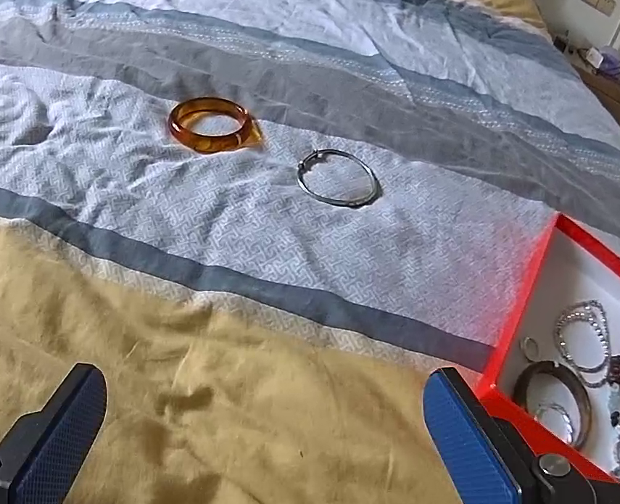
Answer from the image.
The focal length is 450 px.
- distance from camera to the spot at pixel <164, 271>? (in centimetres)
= 28.1
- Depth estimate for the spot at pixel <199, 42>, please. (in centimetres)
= 51.1
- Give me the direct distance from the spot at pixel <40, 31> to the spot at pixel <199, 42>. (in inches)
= 9.0
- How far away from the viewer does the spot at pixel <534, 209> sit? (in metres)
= 0.415
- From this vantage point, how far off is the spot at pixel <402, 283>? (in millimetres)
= 317
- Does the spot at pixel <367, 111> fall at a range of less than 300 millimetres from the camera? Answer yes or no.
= no
